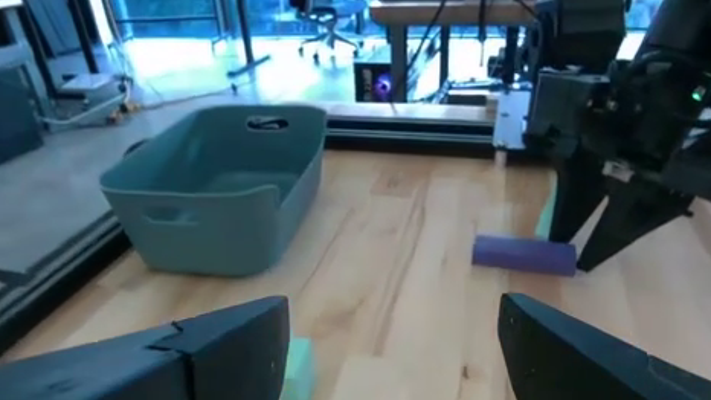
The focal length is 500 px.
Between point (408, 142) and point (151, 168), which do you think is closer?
point (151, 168)

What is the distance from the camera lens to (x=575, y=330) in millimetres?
83

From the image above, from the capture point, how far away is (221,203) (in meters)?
0.337

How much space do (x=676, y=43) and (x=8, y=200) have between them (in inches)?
112.39

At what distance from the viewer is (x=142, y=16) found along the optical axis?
4656 millimetres

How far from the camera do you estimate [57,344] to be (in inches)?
12.79

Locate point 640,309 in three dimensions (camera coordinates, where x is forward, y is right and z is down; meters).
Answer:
(0.332, 0.192, 0.074)

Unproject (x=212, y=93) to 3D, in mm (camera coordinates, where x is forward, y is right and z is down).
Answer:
(3774, -1081, -797)

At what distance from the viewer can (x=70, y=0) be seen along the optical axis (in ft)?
12.574

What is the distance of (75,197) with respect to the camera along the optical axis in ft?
7.939

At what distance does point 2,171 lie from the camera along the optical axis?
2756 millimetres

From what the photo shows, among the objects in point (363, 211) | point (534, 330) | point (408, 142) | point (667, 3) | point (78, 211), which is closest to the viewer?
point (534, 330)

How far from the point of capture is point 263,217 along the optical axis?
356mm

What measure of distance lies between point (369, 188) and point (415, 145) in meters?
0.100

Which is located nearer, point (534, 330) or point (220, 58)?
point (534, 330)

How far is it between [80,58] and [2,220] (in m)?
2.206

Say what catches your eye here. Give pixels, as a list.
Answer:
- teal bin (220, 188)
- little cyan cube (296, 376)

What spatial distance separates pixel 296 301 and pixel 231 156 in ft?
0.741
